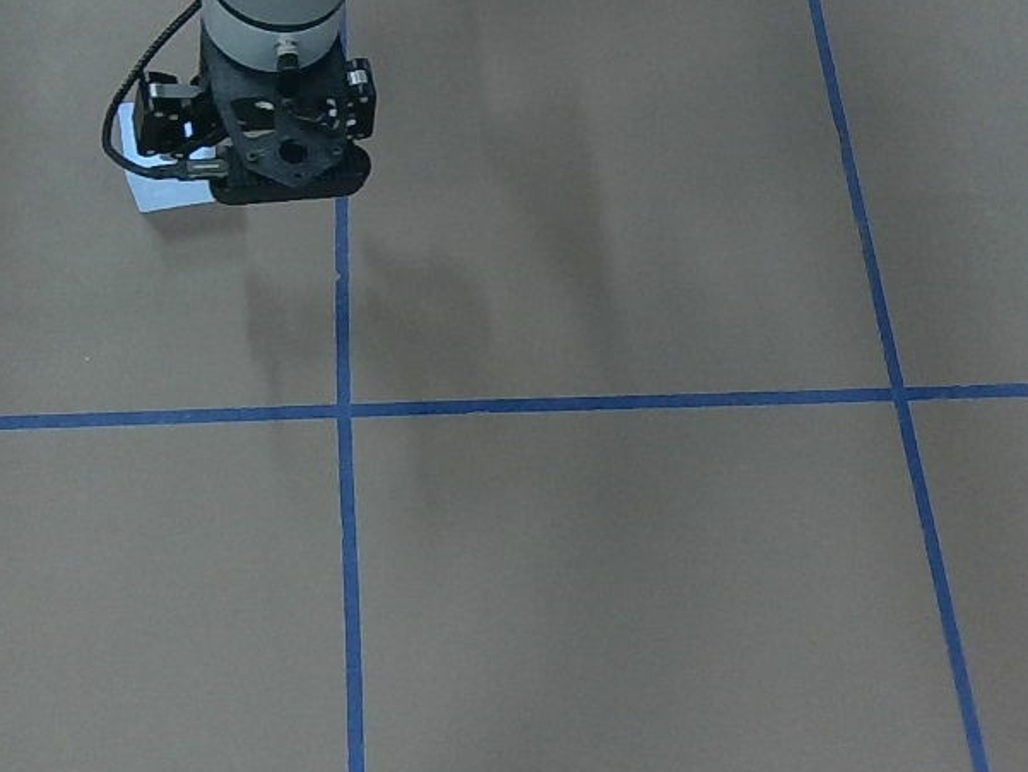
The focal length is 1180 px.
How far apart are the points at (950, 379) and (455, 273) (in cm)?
37.3
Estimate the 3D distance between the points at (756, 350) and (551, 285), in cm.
15.8
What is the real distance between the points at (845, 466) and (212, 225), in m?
0.49
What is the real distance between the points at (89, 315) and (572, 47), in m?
0.44
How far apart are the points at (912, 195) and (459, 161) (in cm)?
35.7
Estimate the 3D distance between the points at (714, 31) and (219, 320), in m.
0.47
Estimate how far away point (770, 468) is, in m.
0.83
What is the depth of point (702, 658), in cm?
77.8
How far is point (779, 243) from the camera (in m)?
0.91
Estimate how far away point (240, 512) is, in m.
0.80
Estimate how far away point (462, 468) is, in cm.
82.1
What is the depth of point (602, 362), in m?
0.86
